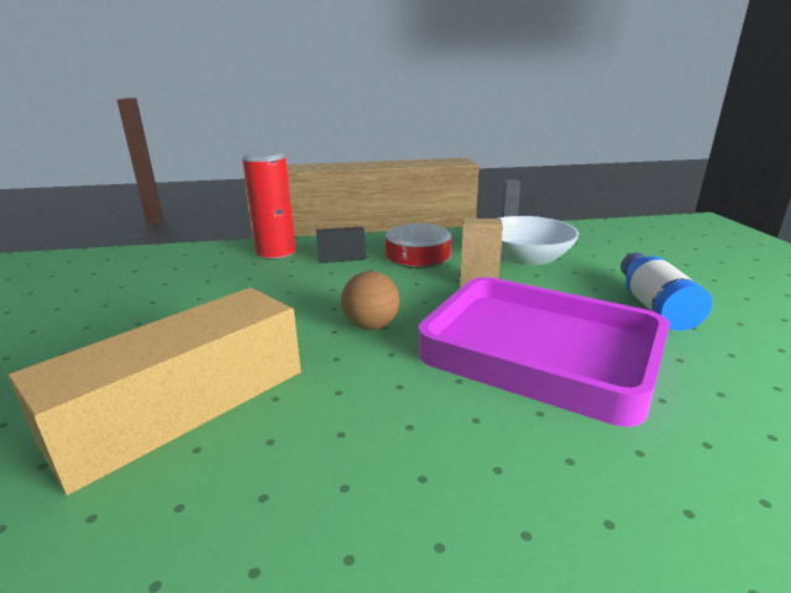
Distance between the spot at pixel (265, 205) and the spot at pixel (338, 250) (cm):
11
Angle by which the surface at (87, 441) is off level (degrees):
90
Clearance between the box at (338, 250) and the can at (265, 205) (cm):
4
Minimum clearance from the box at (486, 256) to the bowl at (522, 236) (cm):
4
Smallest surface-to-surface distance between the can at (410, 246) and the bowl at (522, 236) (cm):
4
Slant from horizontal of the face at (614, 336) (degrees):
0
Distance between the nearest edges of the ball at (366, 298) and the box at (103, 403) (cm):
7
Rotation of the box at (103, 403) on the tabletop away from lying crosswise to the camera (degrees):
47
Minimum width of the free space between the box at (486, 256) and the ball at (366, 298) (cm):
10
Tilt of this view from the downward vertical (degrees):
64
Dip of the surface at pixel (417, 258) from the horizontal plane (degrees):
90
